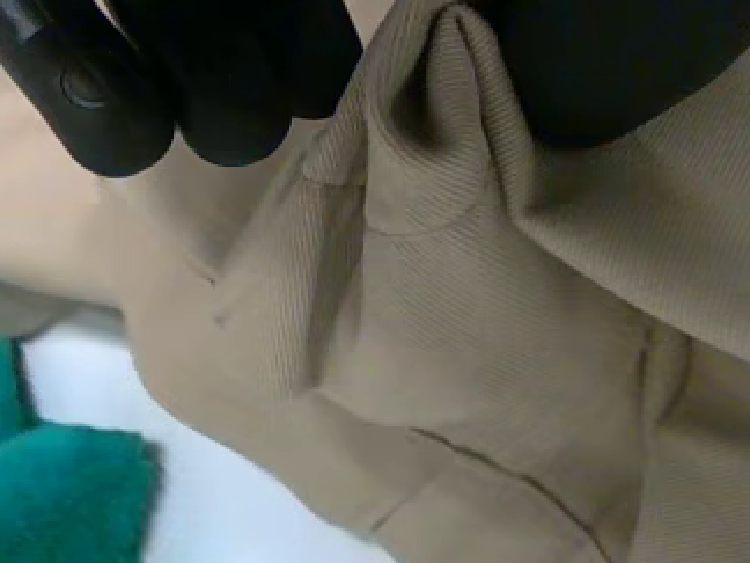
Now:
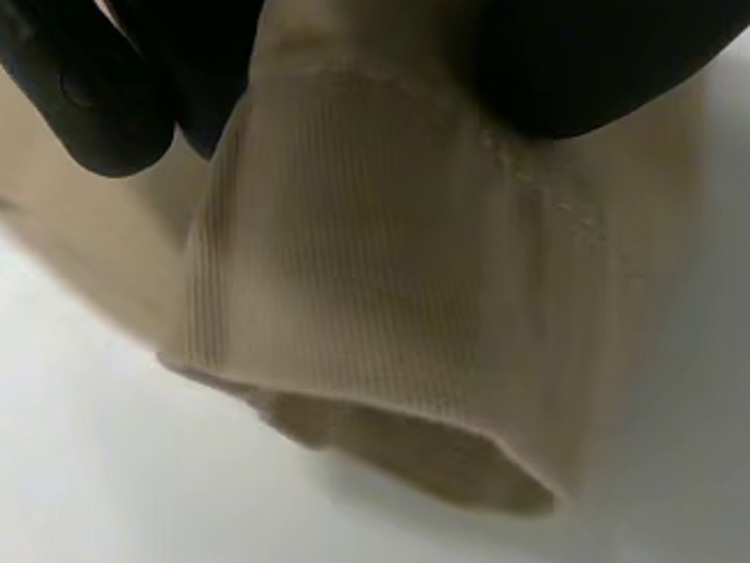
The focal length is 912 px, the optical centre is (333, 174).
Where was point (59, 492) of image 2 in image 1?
out of view
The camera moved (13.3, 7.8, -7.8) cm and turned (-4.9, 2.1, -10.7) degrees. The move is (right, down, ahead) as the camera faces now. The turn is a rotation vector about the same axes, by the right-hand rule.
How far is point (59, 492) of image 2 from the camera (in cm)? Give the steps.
In image 1: out of view, so can't triangulate
Estimated depth ≈ 16.0 cm
